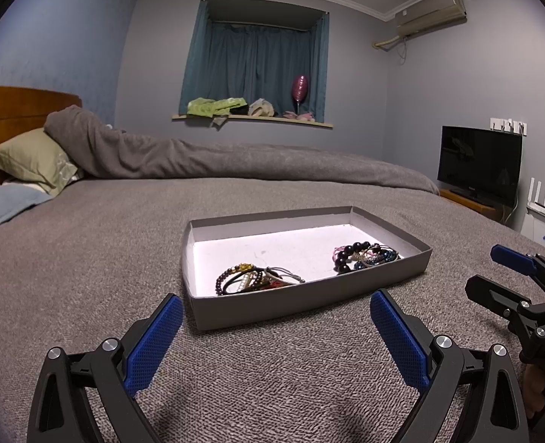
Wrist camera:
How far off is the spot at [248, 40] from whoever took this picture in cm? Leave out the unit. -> 226
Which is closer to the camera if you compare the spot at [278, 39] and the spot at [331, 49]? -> spot at [331, 49]
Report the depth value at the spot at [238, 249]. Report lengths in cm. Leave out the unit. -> 32
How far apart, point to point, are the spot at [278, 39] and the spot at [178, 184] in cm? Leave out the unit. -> 275
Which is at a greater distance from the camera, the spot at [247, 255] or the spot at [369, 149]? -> spot at [369, 149]
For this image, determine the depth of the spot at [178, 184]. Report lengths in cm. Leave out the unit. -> 72
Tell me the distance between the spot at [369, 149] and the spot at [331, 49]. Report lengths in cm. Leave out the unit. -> 123
